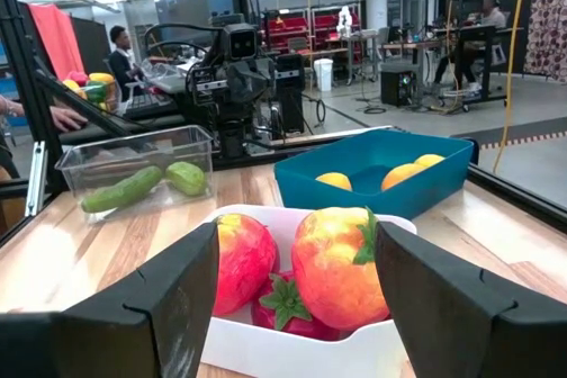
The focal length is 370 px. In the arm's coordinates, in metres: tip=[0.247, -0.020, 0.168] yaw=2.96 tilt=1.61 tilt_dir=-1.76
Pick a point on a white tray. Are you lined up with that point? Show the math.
White tray: pixel (252, 350)
Where the gripper would land if lowered straight down: below the image
Offset right in the image ~ -0.031 m
Offset up in the image ~ 0.108 m
Image right, in the arm's axes = (cos(yaw), sin(yaw)) = (cos(2.96), sin(2.96)) = (-0.984, 0.181)
Image up, in the arm's axes = (-sin(yaw), cos(yaw)) = (-0.181, -0.984)
Move = offset right * image right + offset up * image up = -0.031 * (-0.984, 0.181) + 0.108 * (-0.181, -0.984) = (0.011, -0.112) m
Target = tip + move = (0.247, -0.020) + (0.011, -0.112) = (0.258, -0.132) m
Length of the move = sqrt(0.011**2 + (-0.112)**2) = 0.113 m
Lined up (within 0.02 m)? 0.113 >= 0.02, so no
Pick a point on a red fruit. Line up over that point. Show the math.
Red fruit: pixel (248, 244)
Where the gripper would land if lowered straight down: below the image
Offset right in the image ~ -0.031 m
Offset up in the image ~ 0.173 m
Image right, in the arm's axes = (cos(yaw), sin(yaw)) = (cos(2.96), sin(2.96)) = (-0.984, 0.181)
Image up, in the arm's axes = (-sin(yaw), cos(yaw)) = (-0.181, -0.984)
Move = offset right * image right + offset up * image up = -0.031 * (-0.984, 0.181) + 0.173 * (-0.181, -0.984) = (-0.001, -0.176) m
Target = tip + move = (0.247, -0.020) + (-0.001, -0.176) = (0.246, -0.196) m
Length of the move = sqrt((-0.001)**2 + (-0.176)**2) = 0.176 m
Lined up before the move (within 0.02 m)? 0.176 >= 0.02, so no
